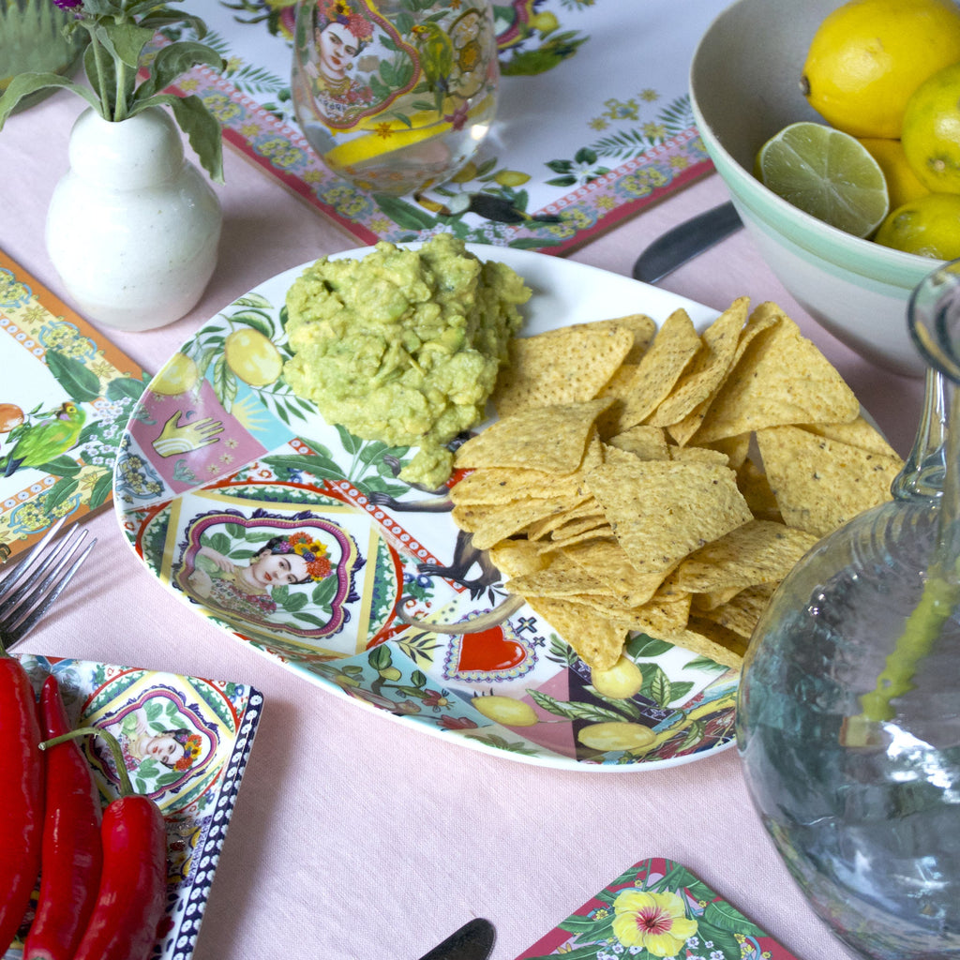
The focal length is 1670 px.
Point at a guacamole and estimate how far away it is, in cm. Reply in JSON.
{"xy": [404, 345], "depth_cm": 68.6}
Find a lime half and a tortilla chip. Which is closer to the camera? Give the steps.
Lime half: pixel (826, 176), depth ≈ 70.5 cm
Tortilla chip: pixel (667, 508), depth ≈ 62.9 cm
Depths: 62.9 < 70.5
Closer to the camera: tortilla chip
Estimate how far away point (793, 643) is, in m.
0.478
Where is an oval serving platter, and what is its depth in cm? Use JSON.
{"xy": [382, 547], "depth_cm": 67.4}
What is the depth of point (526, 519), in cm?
65.4
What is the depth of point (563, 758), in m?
0.579
